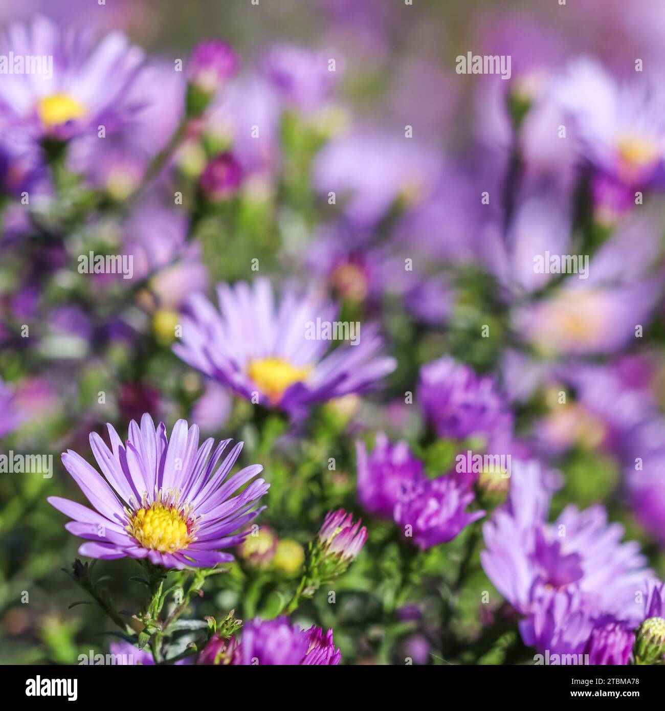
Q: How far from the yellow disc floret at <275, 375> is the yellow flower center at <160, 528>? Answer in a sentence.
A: The yellow flower center at <160, 528> and the yellow disc floret at <275, 375> sit about 51 millimetres from each other.
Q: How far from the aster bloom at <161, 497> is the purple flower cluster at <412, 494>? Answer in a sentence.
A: The purple flower cluster at <412, 494> and the aster bloom at <161, 497> sit about 39 millimetres from each other.
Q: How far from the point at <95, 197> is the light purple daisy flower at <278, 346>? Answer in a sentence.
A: The light purple daisy flower at <278, 346> and the point at <95, 197> sit about 46 millimetres from each other.
